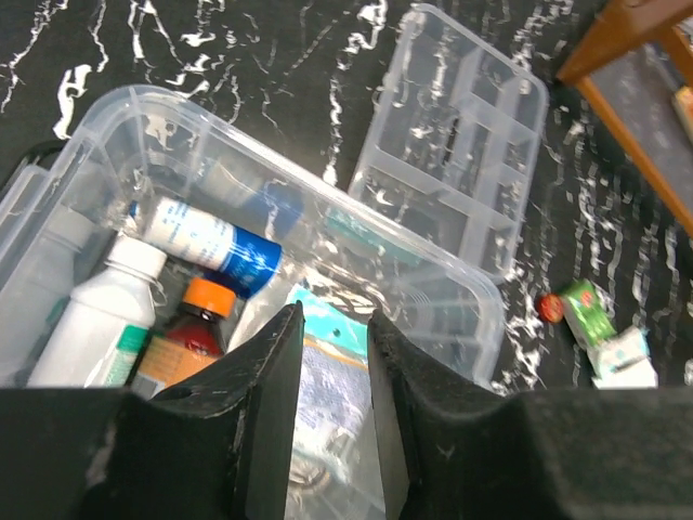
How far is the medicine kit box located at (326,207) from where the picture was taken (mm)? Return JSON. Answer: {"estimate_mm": 205}
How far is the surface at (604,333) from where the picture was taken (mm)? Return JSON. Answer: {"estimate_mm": 398}
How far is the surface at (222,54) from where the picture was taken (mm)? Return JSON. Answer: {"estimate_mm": 306}
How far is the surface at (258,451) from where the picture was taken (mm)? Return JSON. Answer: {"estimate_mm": 78}
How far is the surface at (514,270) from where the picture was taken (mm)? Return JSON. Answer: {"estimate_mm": 390}
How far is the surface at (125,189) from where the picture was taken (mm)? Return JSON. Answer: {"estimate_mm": 225}
